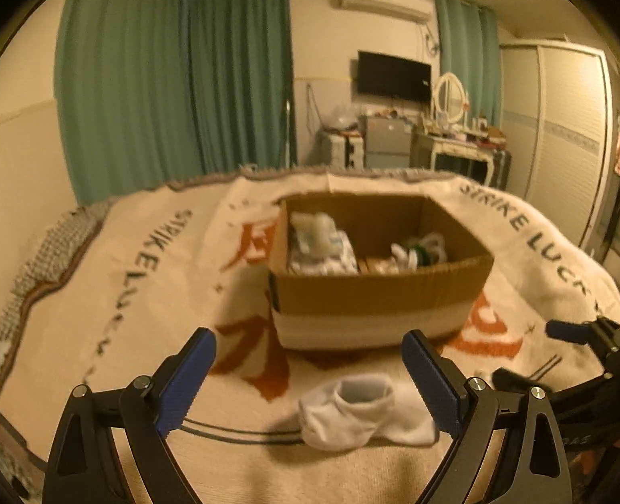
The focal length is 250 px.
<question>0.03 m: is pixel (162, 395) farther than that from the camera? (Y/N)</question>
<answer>Y</answer>
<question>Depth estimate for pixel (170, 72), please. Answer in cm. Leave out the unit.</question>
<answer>127.7</answer>
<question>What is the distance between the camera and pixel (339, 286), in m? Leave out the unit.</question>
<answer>0.186</answer>
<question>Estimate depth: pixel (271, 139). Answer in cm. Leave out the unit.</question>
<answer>209.8</answer>
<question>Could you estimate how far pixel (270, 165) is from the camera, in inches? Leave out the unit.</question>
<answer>87.3</answer>
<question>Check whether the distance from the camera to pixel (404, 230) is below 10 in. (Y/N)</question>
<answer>N</answer>
